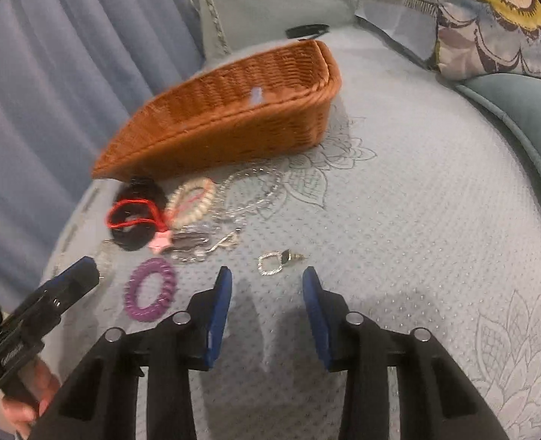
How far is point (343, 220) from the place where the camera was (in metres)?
0.147

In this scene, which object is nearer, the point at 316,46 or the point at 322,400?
the point at 322,400

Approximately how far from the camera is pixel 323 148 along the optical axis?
197 mm

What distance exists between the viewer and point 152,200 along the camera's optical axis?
196 mm

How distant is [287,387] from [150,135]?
1.183 feet

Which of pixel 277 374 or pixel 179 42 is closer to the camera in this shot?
pixel 277 374

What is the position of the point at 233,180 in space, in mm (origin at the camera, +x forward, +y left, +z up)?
(205, 33, 35)

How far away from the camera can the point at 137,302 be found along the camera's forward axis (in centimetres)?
16.0

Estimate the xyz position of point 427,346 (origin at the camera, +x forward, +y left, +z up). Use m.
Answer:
(0.057, -0.054, -0.043)

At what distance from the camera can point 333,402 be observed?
3.38 inches

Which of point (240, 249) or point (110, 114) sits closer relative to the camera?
point (240, 249)

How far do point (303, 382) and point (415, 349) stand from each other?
0.208ft

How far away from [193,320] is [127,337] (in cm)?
2.8

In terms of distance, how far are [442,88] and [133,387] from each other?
42.5cm

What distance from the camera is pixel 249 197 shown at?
0.609 feet

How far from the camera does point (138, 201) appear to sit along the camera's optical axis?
0.640 ft

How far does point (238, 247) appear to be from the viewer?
16.0 cm

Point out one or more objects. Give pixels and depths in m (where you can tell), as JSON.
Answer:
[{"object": "silver chain", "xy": [254, 188]}, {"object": "wicker basket", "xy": [254, 132]}, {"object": "purple coil tie", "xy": [150, 295]}, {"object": "silver earring", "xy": [275, 264], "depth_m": 0.144}]
